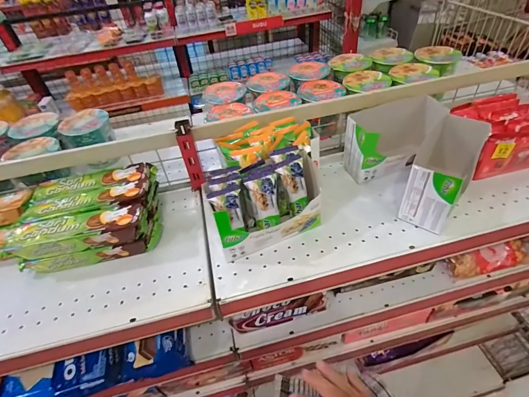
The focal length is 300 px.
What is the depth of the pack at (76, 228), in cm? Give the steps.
Opposite edges: (4, 246), (148, 220)
True size ~ 24.6 cm
Size in the image = sqrt((148 - 4)**2 + (246 - 220)**2) = 146 px
Distance = focal length * true size / size in the image = 300 * 24.6 / 146 = 50.5 cm
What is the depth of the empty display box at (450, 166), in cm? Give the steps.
Opposite edges: (463, 118), (420, 227)
True size ~ 20.8 cm
Size in the image = sqrt((463 - 420)**2 + (227 - 118)**2) = 117 px
Distance = focal length * true size / size in the image = 300 * 20.8 / 117 = 53.3 cm
